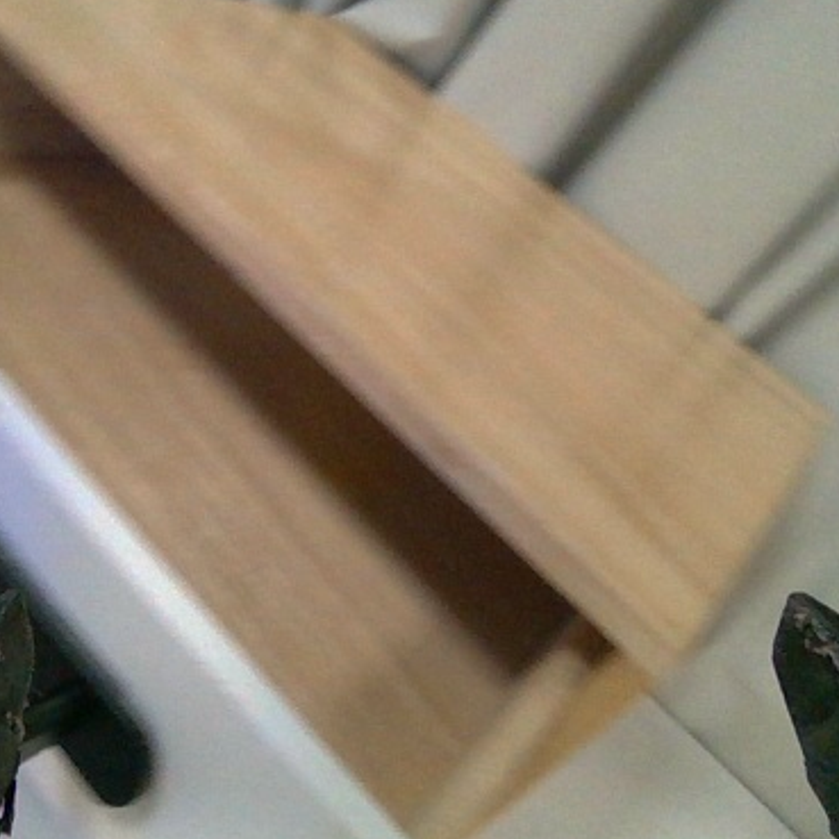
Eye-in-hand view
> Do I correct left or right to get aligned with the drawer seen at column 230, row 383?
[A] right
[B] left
B
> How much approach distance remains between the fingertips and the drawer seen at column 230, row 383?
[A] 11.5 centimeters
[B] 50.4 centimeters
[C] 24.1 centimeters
C
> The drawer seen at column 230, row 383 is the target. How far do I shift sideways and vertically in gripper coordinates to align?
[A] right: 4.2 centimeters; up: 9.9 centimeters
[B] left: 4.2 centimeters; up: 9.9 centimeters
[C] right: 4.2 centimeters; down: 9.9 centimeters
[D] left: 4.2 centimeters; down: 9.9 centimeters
D
